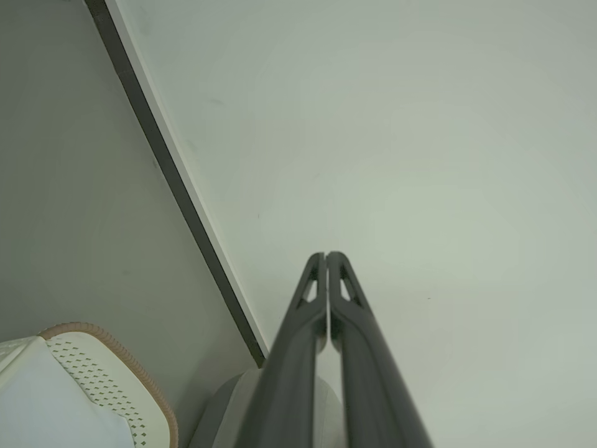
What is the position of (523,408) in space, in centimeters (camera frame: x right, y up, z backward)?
(75.4, -61.8, -90.1)

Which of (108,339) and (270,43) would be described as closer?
(108,339)

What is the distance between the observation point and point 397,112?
611 mm

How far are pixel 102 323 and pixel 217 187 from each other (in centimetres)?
37.3

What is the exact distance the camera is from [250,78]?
0.634 metres

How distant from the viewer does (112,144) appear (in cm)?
63.3

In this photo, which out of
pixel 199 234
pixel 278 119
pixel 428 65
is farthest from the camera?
pixel 199 234

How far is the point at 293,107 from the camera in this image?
643 mm

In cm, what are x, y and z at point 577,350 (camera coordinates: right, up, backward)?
(80.5, -36.5, -76.9)

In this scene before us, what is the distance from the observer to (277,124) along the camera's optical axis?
0.665 metres

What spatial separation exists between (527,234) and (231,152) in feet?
2.352

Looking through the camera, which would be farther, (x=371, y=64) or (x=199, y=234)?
(x=199, y=234)

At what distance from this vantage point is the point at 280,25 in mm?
583

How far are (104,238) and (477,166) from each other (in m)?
0.761

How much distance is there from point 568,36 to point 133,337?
0.982 m

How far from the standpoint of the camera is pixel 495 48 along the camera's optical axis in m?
0.531

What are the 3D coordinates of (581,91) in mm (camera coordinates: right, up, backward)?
(538, 256, -525)

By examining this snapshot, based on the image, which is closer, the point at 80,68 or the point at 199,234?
the point at 80,68

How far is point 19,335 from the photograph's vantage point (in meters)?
0.418

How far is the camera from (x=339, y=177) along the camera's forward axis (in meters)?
0.691

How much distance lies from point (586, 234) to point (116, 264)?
1015 mm

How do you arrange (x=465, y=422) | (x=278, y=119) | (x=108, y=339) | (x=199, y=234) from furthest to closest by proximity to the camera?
(x=465, y=422) > (x=199, y=234) > (x=278, y=119) > (x=108, y=339)

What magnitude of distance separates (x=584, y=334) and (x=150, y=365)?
3.620ft
